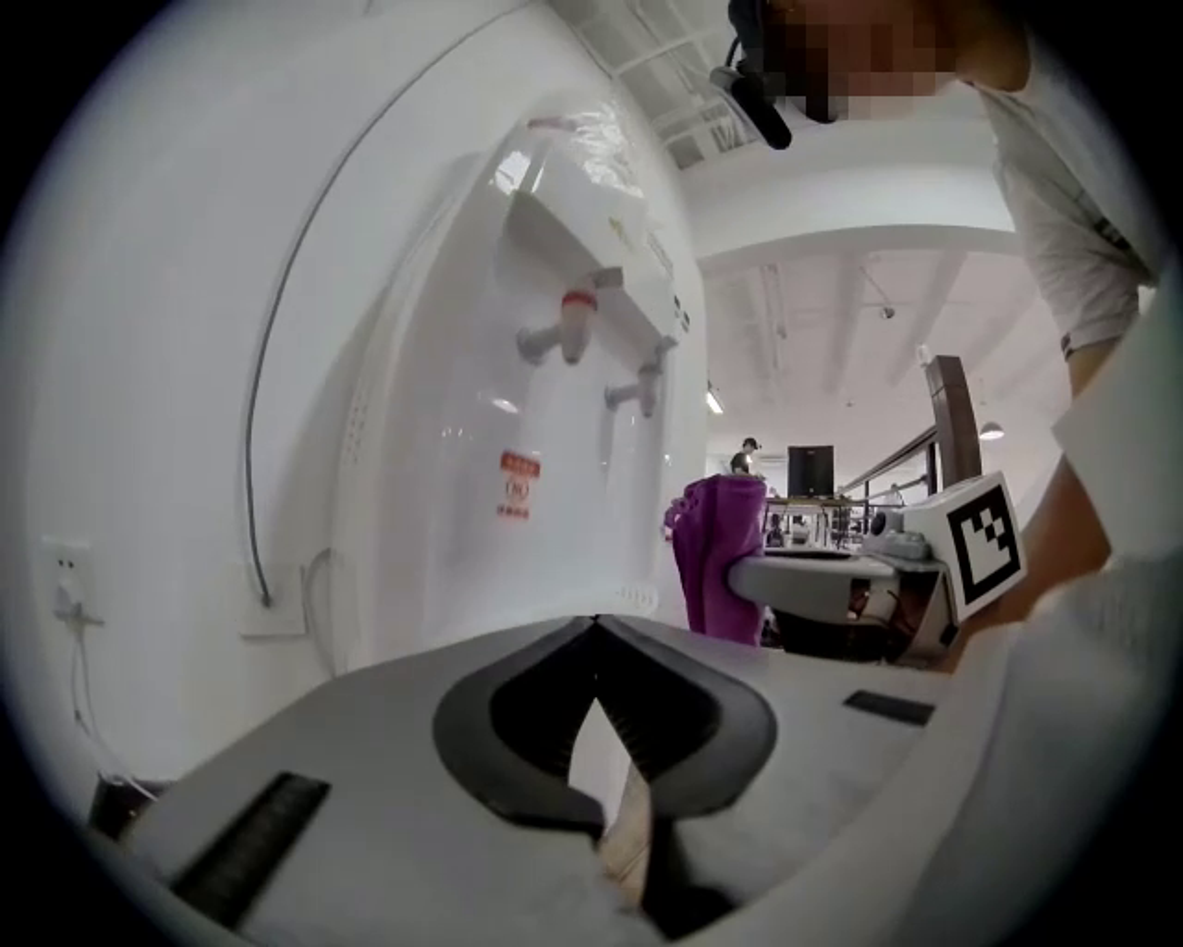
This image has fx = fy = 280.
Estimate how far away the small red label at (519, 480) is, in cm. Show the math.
Physical size ≈ 4.8 cm
Opposite edges: (518, 520), (520, 454)
Size in the image = √((520 − 518)² + (520 − 454)²) = 66 px
Distance from the camera = focal length × physical size / size in the image = 280 × 4.8 / 66 = 20.4 cm
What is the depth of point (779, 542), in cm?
419.5
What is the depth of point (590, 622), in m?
0.103
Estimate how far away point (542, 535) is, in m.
0.211
